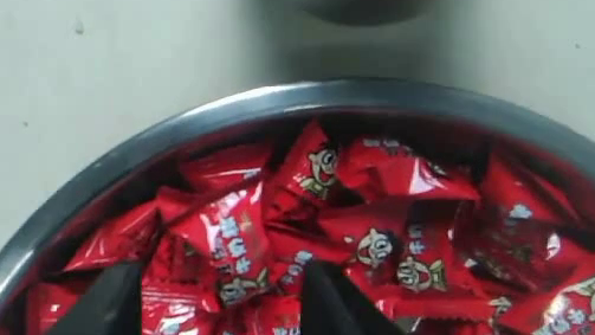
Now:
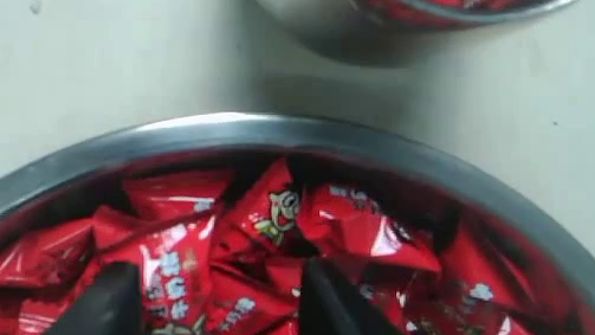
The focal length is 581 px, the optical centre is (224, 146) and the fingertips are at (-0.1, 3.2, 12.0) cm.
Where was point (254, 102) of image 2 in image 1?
[282, 74]
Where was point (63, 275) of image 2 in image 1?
[140, 252]
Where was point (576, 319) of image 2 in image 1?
out of view
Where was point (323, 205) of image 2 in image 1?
[359, 157]
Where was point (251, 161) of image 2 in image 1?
[287, 127]
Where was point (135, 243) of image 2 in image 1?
[196, 214]
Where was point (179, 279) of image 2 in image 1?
[238, 239]
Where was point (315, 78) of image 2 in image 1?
[336, 43]
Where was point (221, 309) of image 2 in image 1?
[282, 263]
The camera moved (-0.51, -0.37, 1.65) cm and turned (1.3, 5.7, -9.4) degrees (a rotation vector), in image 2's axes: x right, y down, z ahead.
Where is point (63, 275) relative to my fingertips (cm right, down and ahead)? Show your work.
Same point in image 1: (140, 252)
Lens distortion: small
With the camera's turn undone = (140, 252) rotated by (-1.3, -5.7, 9.4) degrees = (62, 248)
Parallax in y = 248 − 275 = -27 px
Pixels from centre = 248 − 146 = 102 px
Depth = (focal length × move down − pixels from centre × move ahead) ÷ parallax = (581 × (-0.37) − 102 × 1.65) ÷ (-27) = (-214.97 − 168.3) ÷ (-27) = -383.27 ÷ (-27) = 14.2 cm
Right of the camera = (x − centre x) × depth ÷ focal length = (63 − 224) × 14.2 ÷ 581 = -3.9 cm
Down from the camera = (y − centre y) × depth ÷ focal length = (275 − 146) × 14.2 ÷ 581 = 3.2 cm
From the fingertips = (right, down, depth) − fingertips = (-3.9, 3.2, 14.2) − (-0.1, 3.2, 12.0) = (-3.8, 0.0, 2.2) cm
Between the fingers? no
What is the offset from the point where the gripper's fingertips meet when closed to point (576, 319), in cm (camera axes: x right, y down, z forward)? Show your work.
Same point in image 1: out of view, so can't triangulate
Depth by eye ≈ 15.1 cm
Right of the camera ≈ 9.0 cm
Down from the camera ≈ 4.4 cm
From the fingertips = (right, down, depth) − fingertips = (9.0, 4.4, 15.1) − (-0.1, 3.2, 12.0) = (9.1, 1.2, 3.1) cm
Between the fingers? no
